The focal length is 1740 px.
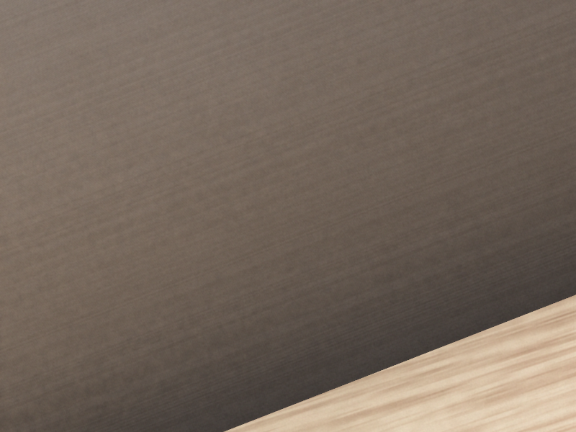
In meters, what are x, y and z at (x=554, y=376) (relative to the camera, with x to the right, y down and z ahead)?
(0.091, 0.055, 0.593)

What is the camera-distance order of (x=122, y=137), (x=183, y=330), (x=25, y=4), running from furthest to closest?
(x=183, y=330)
(x=122, y=137)
(x=25, y=4)

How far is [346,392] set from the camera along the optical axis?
614 mm

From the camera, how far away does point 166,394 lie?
59.8 cm

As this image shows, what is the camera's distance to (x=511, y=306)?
0.616 m

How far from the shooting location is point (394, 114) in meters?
0.557

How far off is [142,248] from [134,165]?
0.032m

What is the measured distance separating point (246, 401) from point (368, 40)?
5.68 inches

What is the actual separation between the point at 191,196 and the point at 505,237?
115 millimetres

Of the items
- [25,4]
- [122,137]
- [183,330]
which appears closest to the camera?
[25,4]

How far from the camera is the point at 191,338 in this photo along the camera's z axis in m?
0.587

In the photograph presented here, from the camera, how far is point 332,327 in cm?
60.0

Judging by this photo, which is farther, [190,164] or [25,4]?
[190,164]

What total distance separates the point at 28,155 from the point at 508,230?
0.169 metres

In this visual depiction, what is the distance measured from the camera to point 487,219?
1.938 ft

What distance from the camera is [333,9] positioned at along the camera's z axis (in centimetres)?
52.9

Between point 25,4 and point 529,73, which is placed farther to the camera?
point 529,73

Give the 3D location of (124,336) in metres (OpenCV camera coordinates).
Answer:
(-0.055, 0.040, 0.580)

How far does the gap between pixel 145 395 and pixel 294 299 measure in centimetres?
6.1

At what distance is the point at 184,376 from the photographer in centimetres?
59.6

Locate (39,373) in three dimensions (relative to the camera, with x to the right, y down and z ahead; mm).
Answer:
(-83, 52, 579)

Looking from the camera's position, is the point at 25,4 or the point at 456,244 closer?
the point at 25,4
